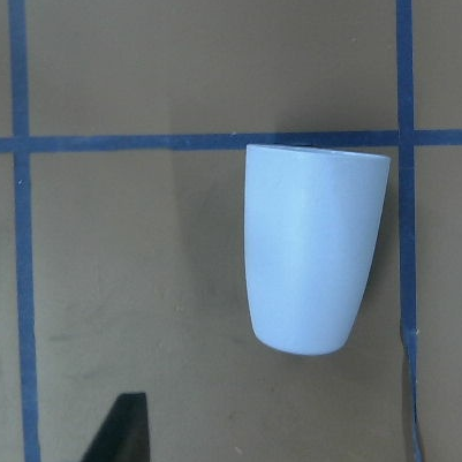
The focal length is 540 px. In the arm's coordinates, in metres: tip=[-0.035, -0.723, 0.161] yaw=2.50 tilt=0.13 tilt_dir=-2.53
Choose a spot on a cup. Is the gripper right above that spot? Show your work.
Cup: at (315, 201)
Going straight down, the gripper lands at: (283, 323)
Offset right in the image ≈ 0.015 m
Offset up in the image ≈ 0.064 m
Image right, in the arm's axes = (cos(yaw), sin(yaw)) = (cos(2.50), sin(2.50)) = (-0.801, 0.598)
Image up, in the arm's axes = (-sin(yaw), cos(yaw)) = (-0.598, -0.801)
Move = offset right × image right + offset up × image up = 0.015 × (-0.801, 0.598) + 0.064 × (-0.598, -0.801) = (-0.050, -0.042) m
Goal = tip + move = (-0.035, -0.723) + (-0.050, -0.042) = (-0.085, -0.765) m
Distance to move = √((-0.050)² + (-0.042)²) = 0.065 m
Lined up (within 0.02 m)? 0.065 ≥ 0.02, so no
